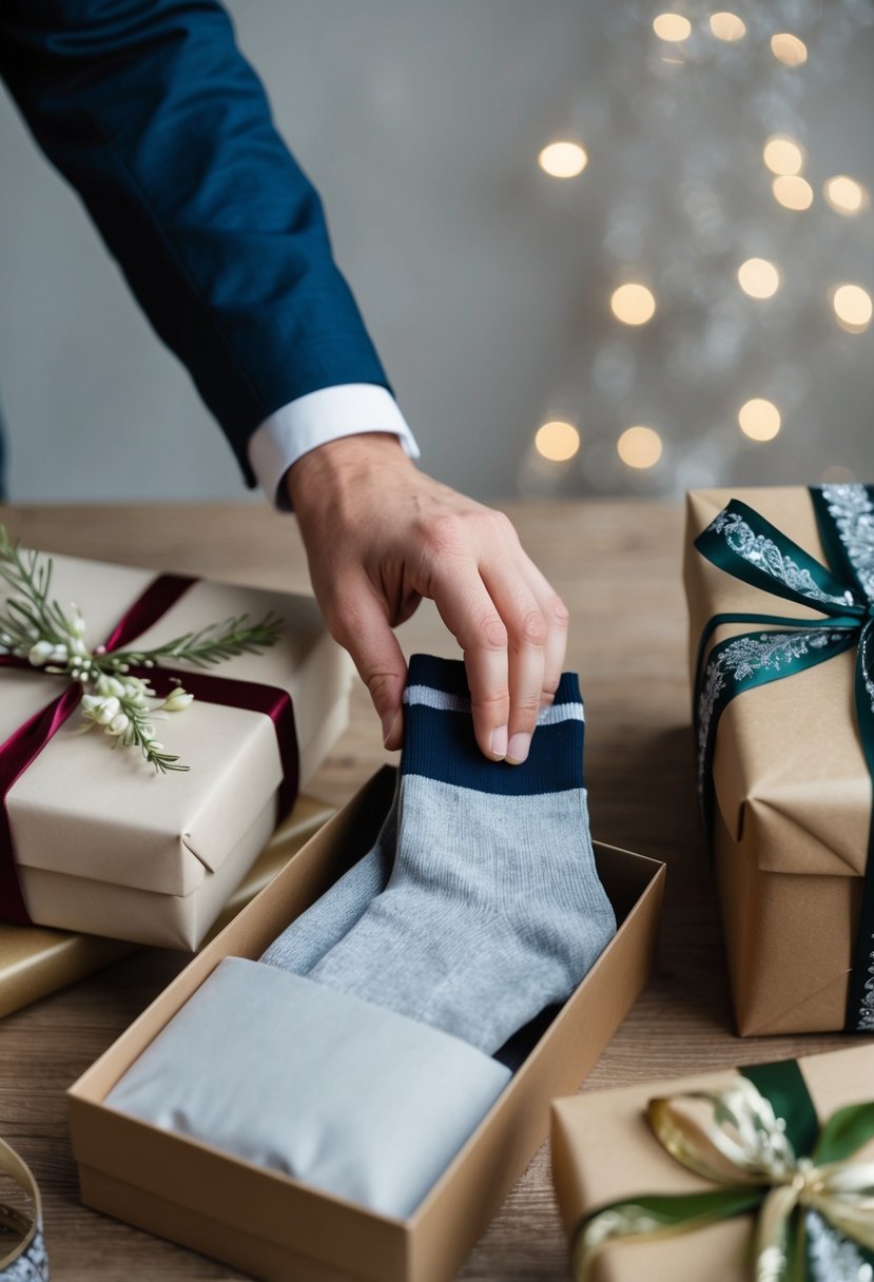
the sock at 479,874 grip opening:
8.9 cm
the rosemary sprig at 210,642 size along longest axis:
8.4 cm
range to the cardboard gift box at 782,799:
74.8 cm
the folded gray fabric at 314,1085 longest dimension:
12.8 cm
